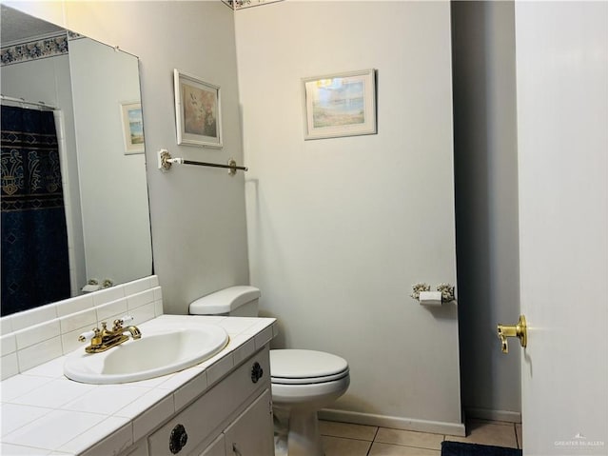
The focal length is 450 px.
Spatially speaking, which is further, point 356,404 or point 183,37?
point 356,404

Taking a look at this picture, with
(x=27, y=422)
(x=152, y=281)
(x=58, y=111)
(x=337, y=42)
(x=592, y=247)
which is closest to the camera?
(x=592, y=247)

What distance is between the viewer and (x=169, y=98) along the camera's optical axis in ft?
6.31

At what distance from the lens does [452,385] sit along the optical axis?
89.9 inches

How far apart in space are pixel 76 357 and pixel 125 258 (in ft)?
1.55

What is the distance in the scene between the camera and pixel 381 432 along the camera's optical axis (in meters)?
2.34

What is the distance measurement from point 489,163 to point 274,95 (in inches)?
47.5

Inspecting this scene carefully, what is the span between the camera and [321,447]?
2107mm

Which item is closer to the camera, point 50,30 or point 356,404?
point 50,30

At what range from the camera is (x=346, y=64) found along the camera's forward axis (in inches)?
91.2

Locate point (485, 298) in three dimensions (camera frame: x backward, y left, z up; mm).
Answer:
(-2413, -983, -381)

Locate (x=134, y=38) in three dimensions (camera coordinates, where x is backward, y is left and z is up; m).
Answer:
(-1.73, 0.66, 0.74)

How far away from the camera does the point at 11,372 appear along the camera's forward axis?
1.16m

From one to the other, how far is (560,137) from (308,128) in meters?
1.88

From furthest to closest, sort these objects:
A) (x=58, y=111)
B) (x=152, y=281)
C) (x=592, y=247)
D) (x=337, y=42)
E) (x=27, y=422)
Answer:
(x=337, y=42) > (x=152, y=281) > (x=58, y=111) > (x=27, y=422) > (x=592, y=247)

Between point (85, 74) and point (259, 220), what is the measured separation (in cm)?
123

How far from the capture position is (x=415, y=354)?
2.32 metres

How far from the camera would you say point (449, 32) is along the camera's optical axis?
2.14 metres

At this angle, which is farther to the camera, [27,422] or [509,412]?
[509,412]

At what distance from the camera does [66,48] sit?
4.72ft

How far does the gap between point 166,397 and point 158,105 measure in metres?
1.26

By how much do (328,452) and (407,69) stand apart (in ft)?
6.34

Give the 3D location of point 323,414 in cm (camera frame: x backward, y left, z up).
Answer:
(-250, -11, -105)
